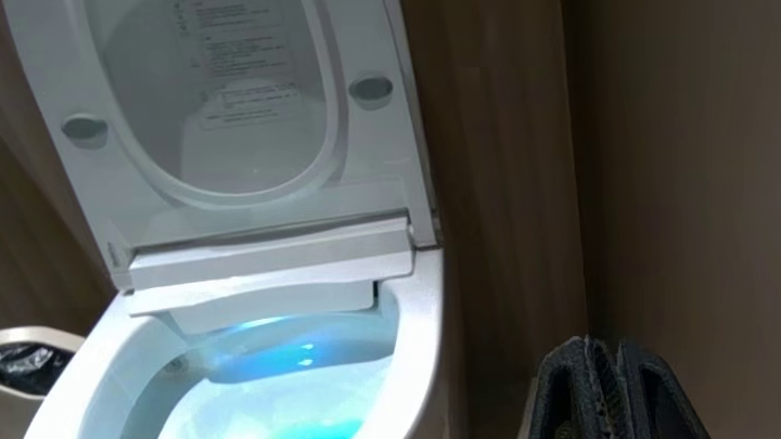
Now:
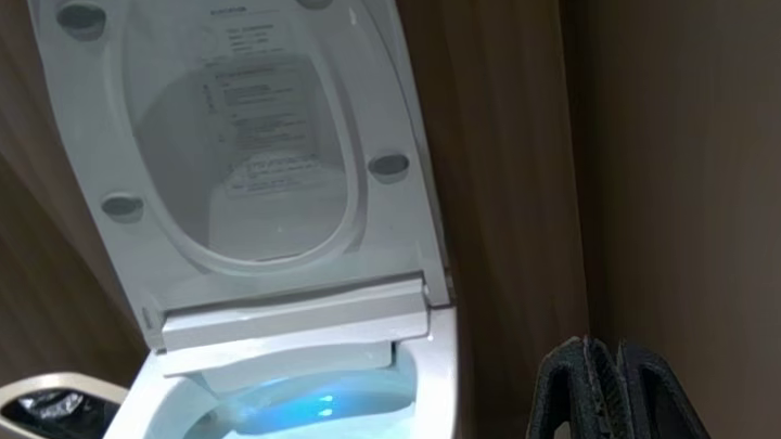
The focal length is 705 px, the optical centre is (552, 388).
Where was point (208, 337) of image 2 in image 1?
[179, 276]
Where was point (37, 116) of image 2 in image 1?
[2, 47]
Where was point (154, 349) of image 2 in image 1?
[122, 290]
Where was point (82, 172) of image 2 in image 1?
[42, 91]
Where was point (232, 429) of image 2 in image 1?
[205, 377]
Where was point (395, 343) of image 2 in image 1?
[377, 282]
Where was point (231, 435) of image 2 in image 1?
[203, 383]
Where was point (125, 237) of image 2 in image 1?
[88, 164]
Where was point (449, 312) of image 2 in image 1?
[435, 254]
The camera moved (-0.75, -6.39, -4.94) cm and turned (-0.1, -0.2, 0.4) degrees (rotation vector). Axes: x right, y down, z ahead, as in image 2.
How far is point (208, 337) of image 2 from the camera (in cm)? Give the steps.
In image 1: (179, 276)
Lens distortion: small
Corrected for the turn = (179, 276) rotated by (0.1, 0.2, -0.4) degrees = (181, 278)
Shift in y = 278 - 337 = -59 px
Pixels from centre = 278 - 388 = -110 px
Depth = (focal length * move down - pixels from centre * move ahead) / shift = (705 * (-6.39) - (-110) * (-4.94)) / (-59) = (-4504.95 - 543.4) / (-59) = -5048.35 / (-59) = 85.6 cm
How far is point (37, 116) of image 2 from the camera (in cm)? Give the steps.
In image 1: (2, 47)
Lens distortion: small
Corrected for the turn = (2, 47) rotated by (0.1, 0.2, -0.4) degrees = (3, 50)
Shift in y = 50 - 116 = -66 px
Pixels from centre = 50 - 388 = -338 px
Depth = (focal length * move down - pixels from centre * move ahead) / shift = (705 * (-6.39) - (-338) * (-4.94)) / (-66) = (-4504.95 - 1669.72) / (-66) = -6174.67 / (-66) = 93.6 cm
